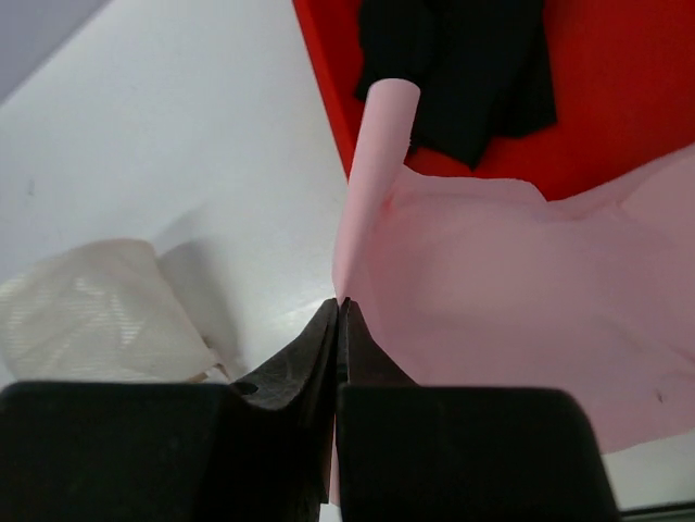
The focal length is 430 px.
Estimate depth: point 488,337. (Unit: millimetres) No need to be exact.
242
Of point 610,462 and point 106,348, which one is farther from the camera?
point 106,348
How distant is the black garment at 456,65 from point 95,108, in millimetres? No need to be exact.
501
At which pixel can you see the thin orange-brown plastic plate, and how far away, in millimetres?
can't see any thin orange-brown plastic plate
